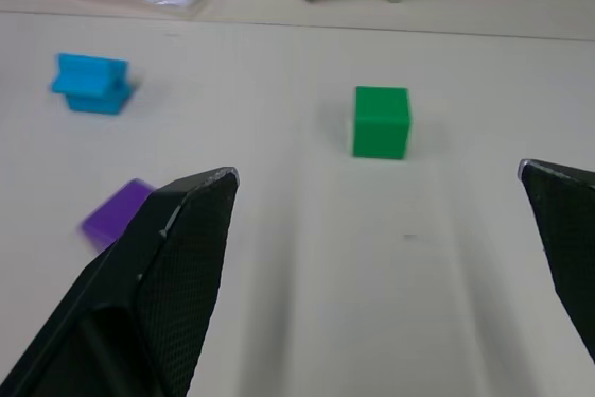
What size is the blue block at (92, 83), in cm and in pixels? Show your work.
Physical span ≈ 3.2 cm
Edge pixels: (89, 112), (95, 57)
Apparent span = √((95 - 89)² + (112 - 57)²) = 55 px
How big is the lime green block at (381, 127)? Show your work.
Physical span ≈ 3.7 cm
Edge pixels: (380, 157), (383, 87)
Apparent span = √((383 - 380)² + (157 - 87)²) = 70 px
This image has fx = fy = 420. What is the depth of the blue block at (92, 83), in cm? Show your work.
Depth = focal length · physical span / apparent span = 420 · 3.2 / 55 = 24.4 cm
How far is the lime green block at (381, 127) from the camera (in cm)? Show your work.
Depth = focal length · physical span / apparent span = 420 · 3.7 / 70 = 22.2 cm
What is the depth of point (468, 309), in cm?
16.1
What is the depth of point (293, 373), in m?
0.142
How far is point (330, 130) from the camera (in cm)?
23.5
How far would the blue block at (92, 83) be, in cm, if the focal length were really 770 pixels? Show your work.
Depth = focal length · physical span / apparent span = 770 · 3.2 / 55 = 44.8 cm
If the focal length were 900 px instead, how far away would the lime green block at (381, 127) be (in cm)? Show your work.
Depth = focal length · physical span / apparent span = 900 · 3.7 / 70 = 47.6 cm
